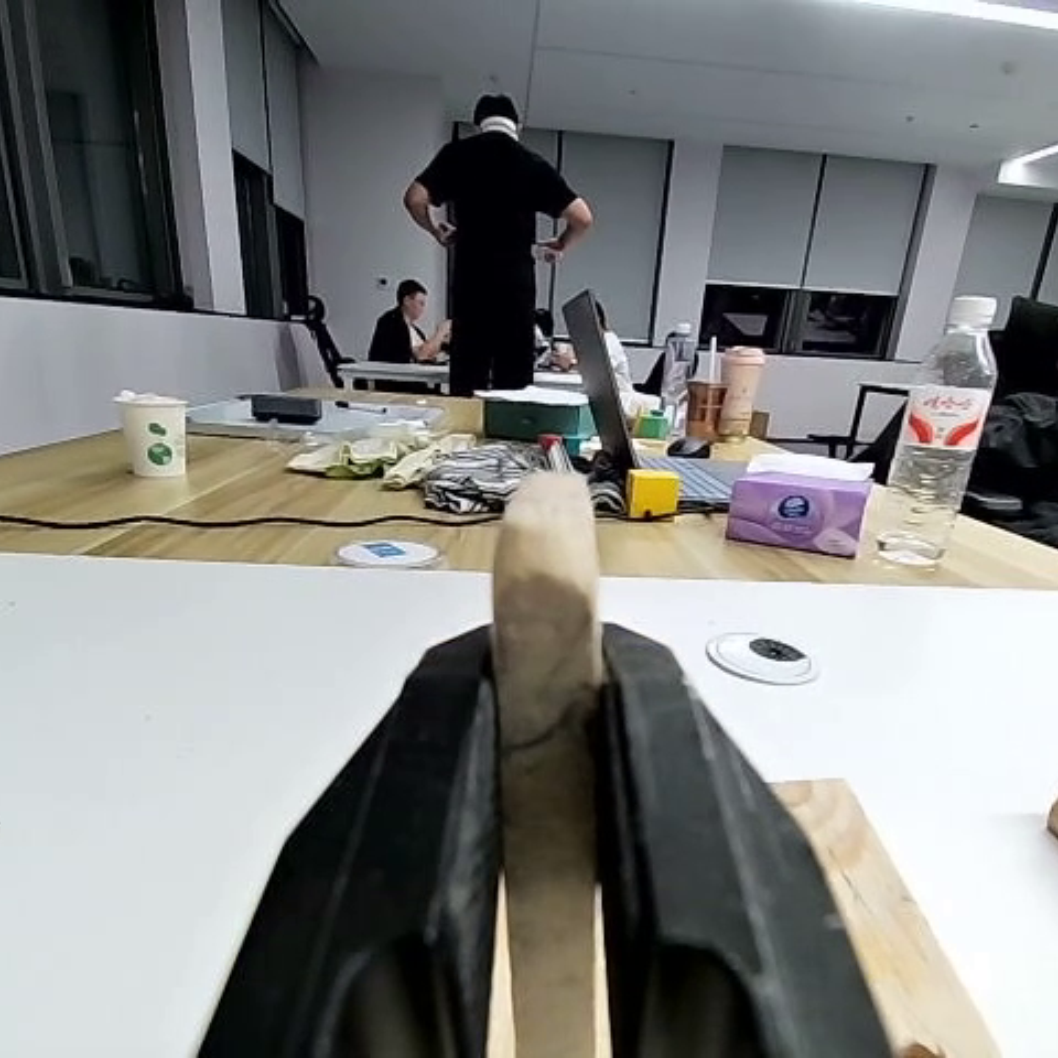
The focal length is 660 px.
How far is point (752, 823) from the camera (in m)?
0.060
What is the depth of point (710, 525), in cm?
56.9
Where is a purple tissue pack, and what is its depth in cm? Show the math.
Pixel: (799, 512)
Endpoints: (793, 547), (804, 477)
Size in the image = sqrt((804 - 793)^2 + (547 - 477)^2) = 71 px
Real size: about 5.6 cm
Depth = focal length * real size / size in the image = 660 * 5.6 / 71 = 52.1 cm
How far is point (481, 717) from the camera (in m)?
0.072
